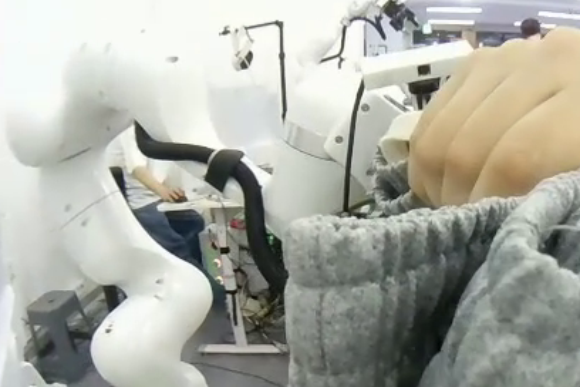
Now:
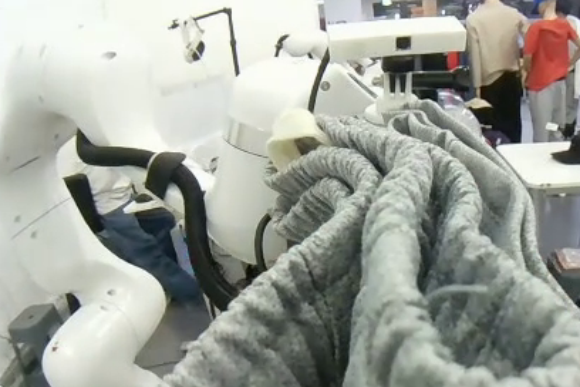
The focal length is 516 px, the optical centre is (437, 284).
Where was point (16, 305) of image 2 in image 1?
[36, 288]
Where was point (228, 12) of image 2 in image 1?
[279, 24]
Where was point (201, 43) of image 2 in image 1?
[250, 52]
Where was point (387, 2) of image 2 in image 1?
[427, 30]
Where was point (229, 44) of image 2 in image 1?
[278, 56]
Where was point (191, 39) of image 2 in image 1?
[240, 47]
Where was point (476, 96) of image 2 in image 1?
hidden
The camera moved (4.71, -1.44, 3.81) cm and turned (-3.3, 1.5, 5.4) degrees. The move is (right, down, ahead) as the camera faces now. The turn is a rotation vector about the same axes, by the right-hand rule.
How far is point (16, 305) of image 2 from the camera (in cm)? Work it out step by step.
Match in image 1: (36, 288)
Lens distortion: too large to triangulate
Depth ≈ 230.4 cm
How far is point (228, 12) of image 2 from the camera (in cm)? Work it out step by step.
Match in image 1: (279, 24)
Lens distortion: too large to triangulate
Depth ≈ 206.0 cm
